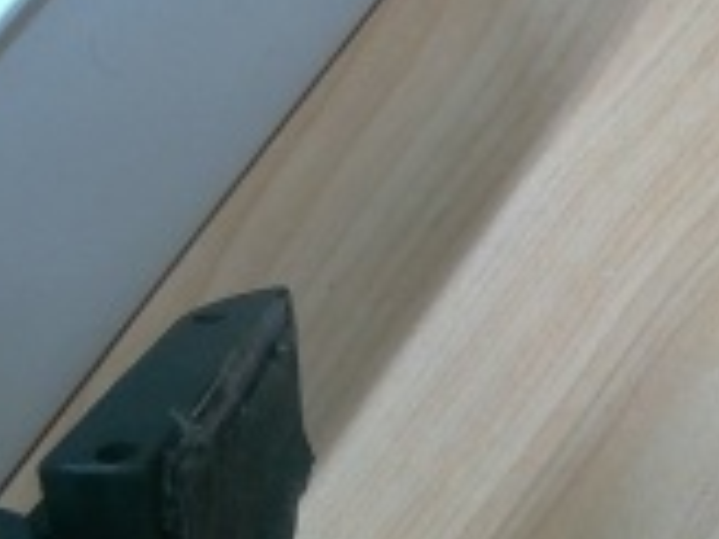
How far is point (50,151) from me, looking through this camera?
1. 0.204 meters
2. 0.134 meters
2
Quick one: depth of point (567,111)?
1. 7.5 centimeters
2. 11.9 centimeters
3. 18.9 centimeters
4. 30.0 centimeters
3
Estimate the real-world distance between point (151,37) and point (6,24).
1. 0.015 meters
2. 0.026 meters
2
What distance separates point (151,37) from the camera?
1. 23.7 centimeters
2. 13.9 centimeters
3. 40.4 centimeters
2
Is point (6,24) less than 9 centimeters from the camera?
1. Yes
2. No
2
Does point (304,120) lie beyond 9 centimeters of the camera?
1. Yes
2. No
1
